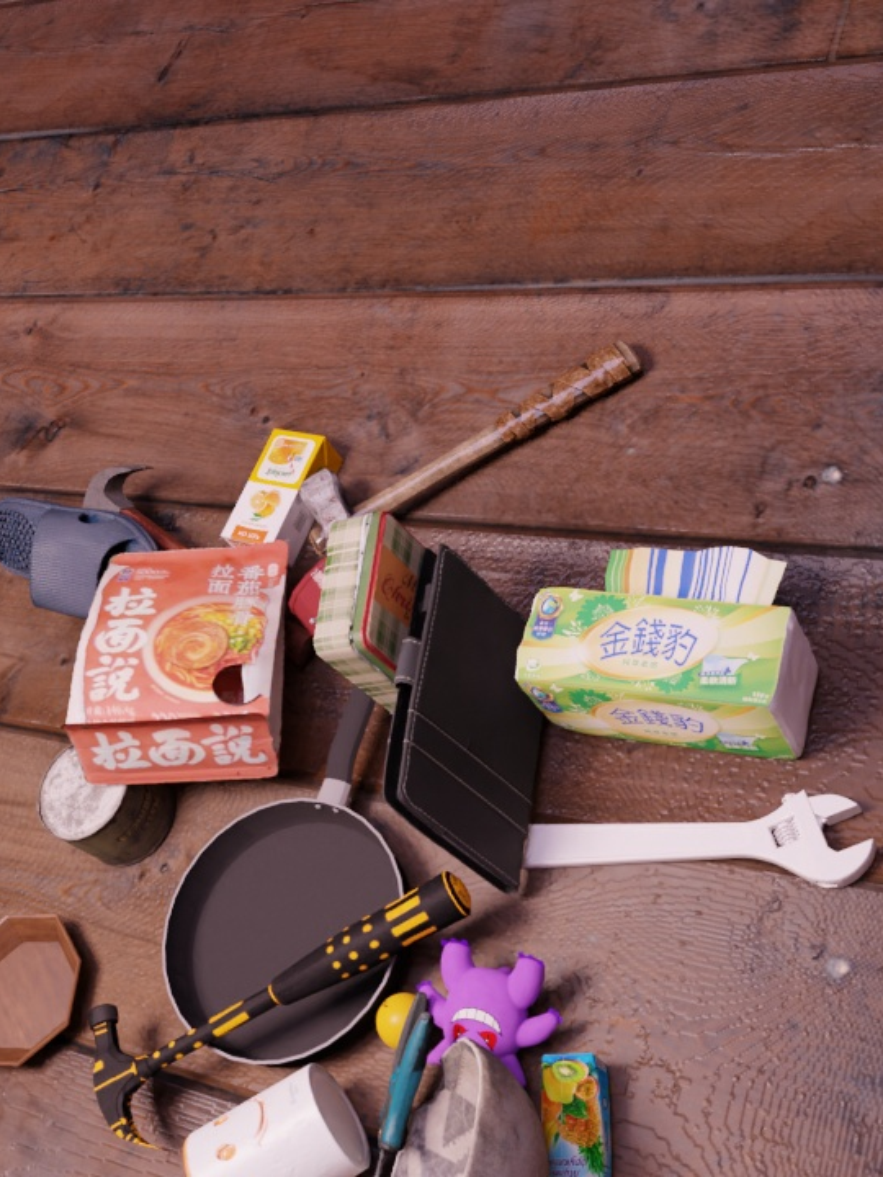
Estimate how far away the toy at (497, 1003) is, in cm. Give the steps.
Opposite edges: (416, 986), (560, 1019)
Real size ≈ 10.2 cm
Apparent size = √((560 - 416)² + (1019 - 986)²) = 148 px
Focal length ≈ 1500 px
Depth = focal length · real size / apparent size = 1500 · 10.2 / 148 = 103.4 cm
